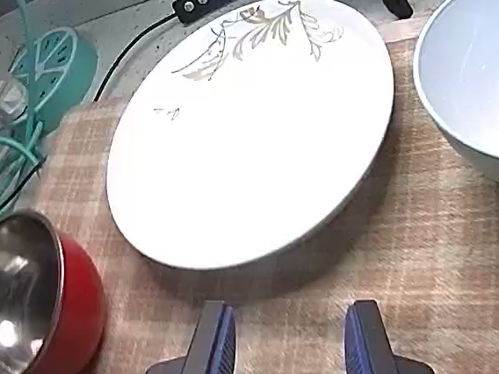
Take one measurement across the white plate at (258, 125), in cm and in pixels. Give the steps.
Physical span ≈ 17.6 cm
Edge pixels: (136, 248), (364, 19)
Apparent span = √((364 − 136)² + (248 − 19)²) = 323 px
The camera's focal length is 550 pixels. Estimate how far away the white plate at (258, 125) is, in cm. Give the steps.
Distance = focal length × physical span ÷ apparent span = 550 × 17.6 ÷ 323 = 30.0 cm
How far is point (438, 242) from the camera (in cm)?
24.4
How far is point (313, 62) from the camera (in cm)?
32.6
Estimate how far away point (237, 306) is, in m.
0.272
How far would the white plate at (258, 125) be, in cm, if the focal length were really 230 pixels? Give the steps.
Distance = focal length × physical span ÷ apparent span = 230 × 17.6 ÷ 323 = 12.5 cm
